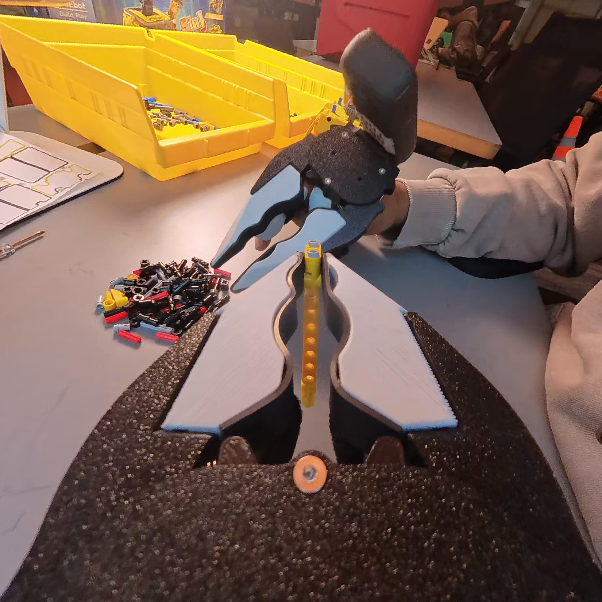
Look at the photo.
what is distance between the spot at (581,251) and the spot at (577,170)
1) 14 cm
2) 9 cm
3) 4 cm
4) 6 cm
2
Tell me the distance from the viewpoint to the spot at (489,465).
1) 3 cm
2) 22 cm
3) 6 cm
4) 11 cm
3
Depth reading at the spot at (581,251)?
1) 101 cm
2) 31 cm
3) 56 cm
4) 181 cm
2
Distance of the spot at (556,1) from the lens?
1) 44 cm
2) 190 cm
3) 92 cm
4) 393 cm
4
